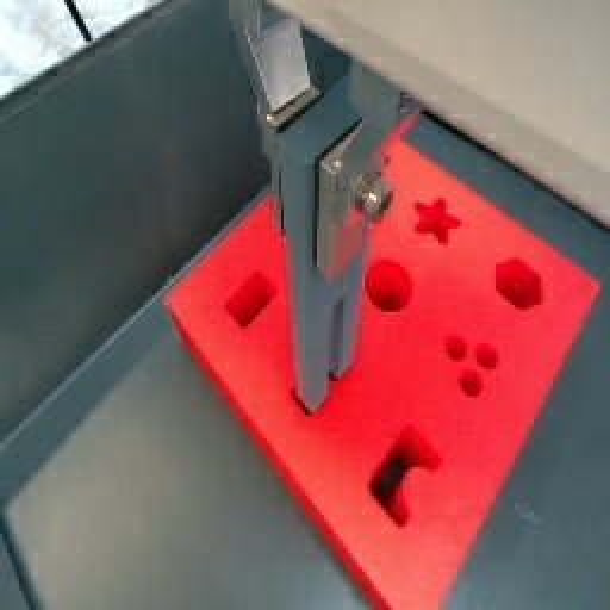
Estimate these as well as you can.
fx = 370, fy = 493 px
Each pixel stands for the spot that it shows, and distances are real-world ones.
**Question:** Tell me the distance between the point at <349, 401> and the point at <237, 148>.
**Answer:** 21.3cm

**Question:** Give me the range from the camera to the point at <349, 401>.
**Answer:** 23.9cm

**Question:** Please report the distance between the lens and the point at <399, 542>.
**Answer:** 20.4cm

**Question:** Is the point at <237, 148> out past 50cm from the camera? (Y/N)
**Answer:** N

